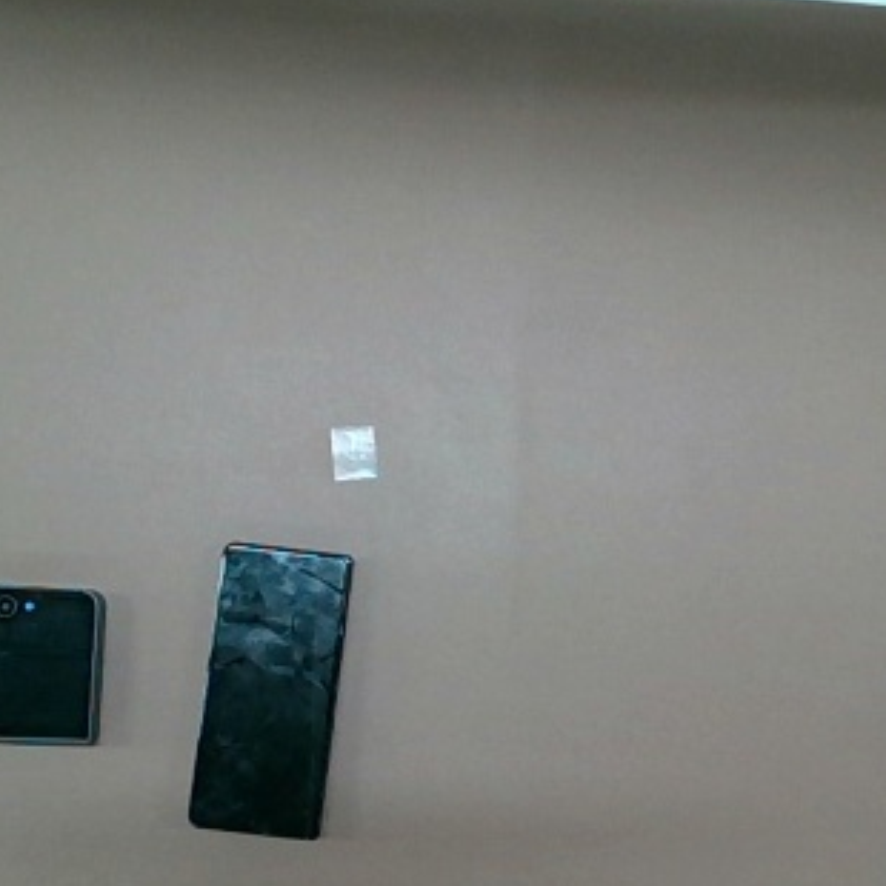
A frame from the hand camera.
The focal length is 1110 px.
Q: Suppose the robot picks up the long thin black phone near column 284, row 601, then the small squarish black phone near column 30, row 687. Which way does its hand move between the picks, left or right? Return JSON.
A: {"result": "left"}
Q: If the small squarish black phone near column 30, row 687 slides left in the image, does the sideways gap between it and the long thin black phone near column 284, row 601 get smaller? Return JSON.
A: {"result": "no"}
